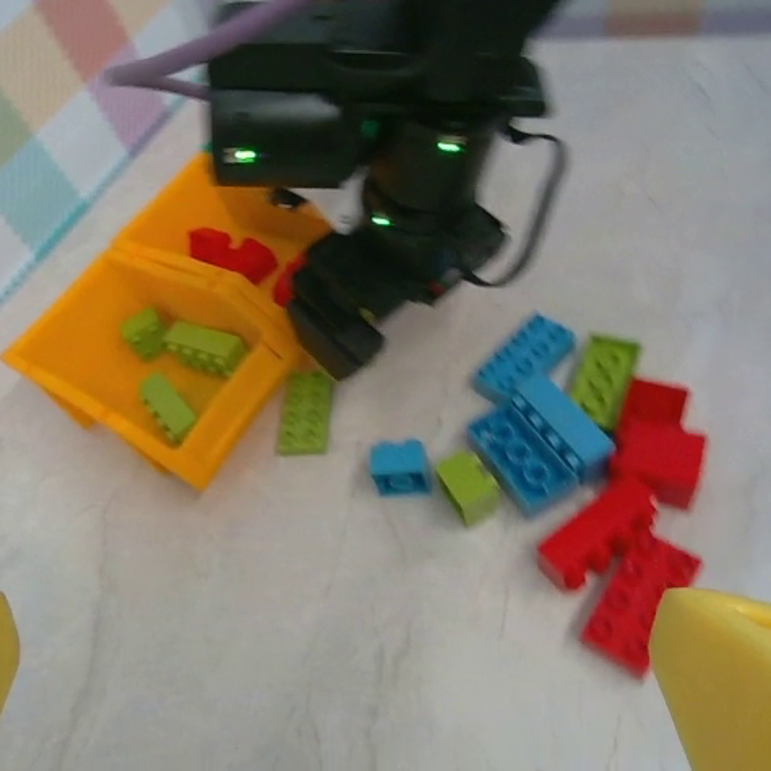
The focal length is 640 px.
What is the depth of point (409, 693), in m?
0.33
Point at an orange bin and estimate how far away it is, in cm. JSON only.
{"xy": [72, 353], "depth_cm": 48.7}
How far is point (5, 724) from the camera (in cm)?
38.0
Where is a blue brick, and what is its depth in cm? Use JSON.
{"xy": [541, 341], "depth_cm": 40.1}
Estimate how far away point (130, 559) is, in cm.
42.1
